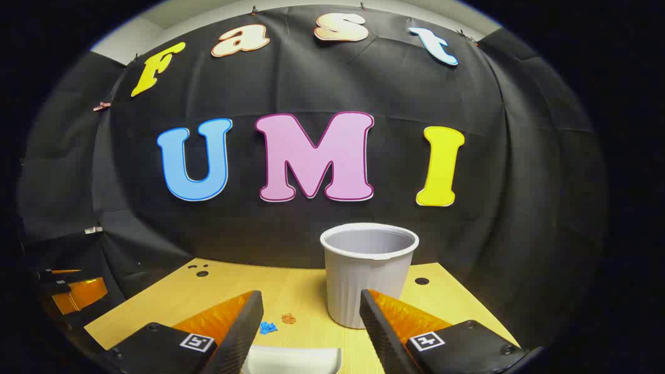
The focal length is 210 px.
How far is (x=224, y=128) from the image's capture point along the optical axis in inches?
21.24

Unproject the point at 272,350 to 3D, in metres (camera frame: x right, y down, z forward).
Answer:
(-0.121, 0.403, 0.281)

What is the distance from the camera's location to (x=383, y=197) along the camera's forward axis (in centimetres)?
62.0

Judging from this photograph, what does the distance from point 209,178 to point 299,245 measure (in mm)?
399

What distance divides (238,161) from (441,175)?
2.191ft

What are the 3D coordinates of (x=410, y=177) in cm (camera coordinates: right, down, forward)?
(25.4, -4.0, 61.2)

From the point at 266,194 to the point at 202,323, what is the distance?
1.788ft

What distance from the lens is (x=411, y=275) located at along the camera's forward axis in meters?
0.622

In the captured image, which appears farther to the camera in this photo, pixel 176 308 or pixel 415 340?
pixel 176 308

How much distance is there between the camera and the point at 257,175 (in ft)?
1.923

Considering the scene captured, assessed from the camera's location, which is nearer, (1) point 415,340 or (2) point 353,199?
(1) point 415,340

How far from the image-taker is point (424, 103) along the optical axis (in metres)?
0.568

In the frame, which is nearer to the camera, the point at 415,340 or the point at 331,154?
the point at 415,340

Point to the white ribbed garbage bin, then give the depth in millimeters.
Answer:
(368,270), 327 millimeters

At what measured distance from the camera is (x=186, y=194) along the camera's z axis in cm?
55.9

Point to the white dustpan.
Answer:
(291,366)

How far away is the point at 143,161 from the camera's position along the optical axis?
50.3 centimetres

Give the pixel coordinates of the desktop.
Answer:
(160, 308)

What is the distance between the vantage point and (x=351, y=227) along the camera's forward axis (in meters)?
0.499

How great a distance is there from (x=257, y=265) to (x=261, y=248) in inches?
4.01
